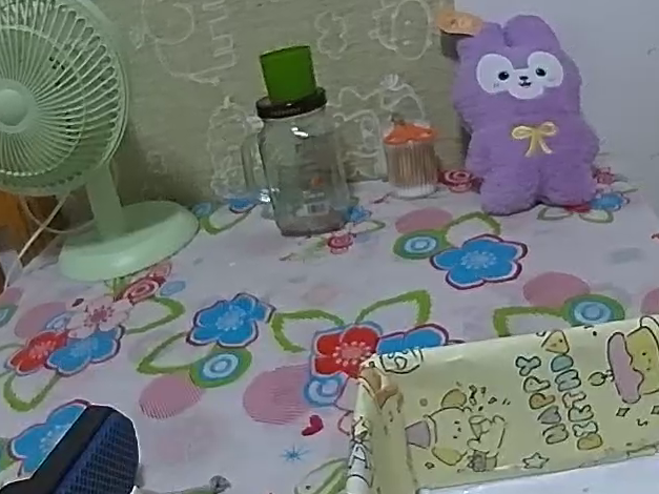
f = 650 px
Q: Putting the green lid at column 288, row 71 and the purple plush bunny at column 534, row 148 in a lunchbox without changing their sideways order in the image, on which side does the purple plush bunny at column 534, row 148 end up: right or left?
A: right
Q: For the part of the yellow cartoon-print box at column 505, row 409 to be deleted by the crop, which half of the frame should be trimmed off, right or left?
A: right
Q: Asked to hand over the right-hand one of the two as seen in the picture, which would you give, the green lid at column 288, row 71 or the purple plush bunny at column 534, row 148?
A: the purple plush bunny
